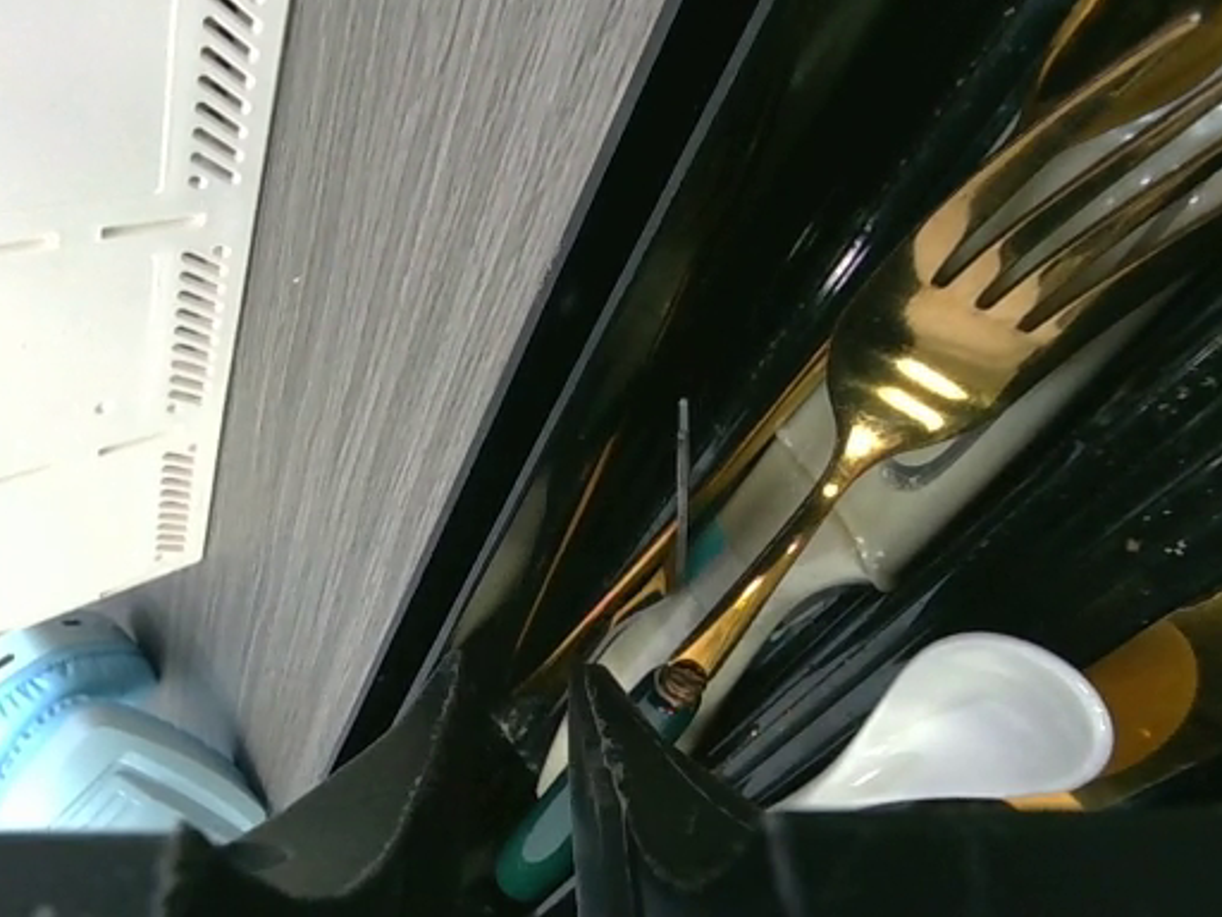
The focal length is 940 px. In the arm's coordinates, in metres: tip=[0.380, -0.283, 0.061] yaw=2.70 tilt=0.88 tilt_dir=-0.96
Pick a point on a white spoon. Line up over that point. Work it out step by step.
White spoon: at (989, 719)
Going straight down, the gripper lands at: (636, 615)
Error right in the picture ≈ 0.060 m
Error up in the picture ≈ 0.007 m, ignoring height (the point only appears below the landing spot because of the viewpoint)
Picture right, in the arm's axes = (cos(yaw), sin(yaw)) = (cos(2.70), sin(2.70)) = (-0.904, 0.427)
Picture up, in the arm's axes = (-sin(yaw), cos(yaw)) = (-0.427, -0.904)
Move = error right × picture right + error up × picture up = 0.060 × (-0.904, 0.427) + 0.007 × (-0.427, -0.904) = (-0.057, 0.019) m
New position = tip + move = (0.380, -0.283) + (-0.057, 0.019) = (0.323, -0.264) m
Length of the move = √((-0.057)² + 0.019²) = 0.060 m
Lined up to begin with (within 0.02 m)? 0.060 ≥ 0.02, so no
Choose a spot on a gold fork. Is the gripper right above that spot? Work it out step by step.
Gold fork: at (958, 325)
Going straight down, the gripper lands at: (636, 615)
Error right in the picture ≈ 0.045 m
Error up in the picture ≈ 0.059 m
Picture right, in the arm's axes = (cos(yaw), sin(yaw)) = (cos(2.70), sin(2.70)) = (-0.904, 0.427)
Picture up, in the arm's axes = (-sin(yaw), cos(yaw)) = (-0.427, -0.904)
Move = error right × picture right + error up × picture up = 0.045 × (-0.904, 0.427) + 0.059 × (-0.427, -0.904) = (-0.066, -0.034) m
New position = tip + move = (0.380, -0.283) + (-0.066, -0.034) = (0.314, -0.317) m
Length of the move = √((-0.066)² + (-0.034)²) = 0.074 m
Lined up (within 0.02 m)? 0.074 ≥ 0.02, so no
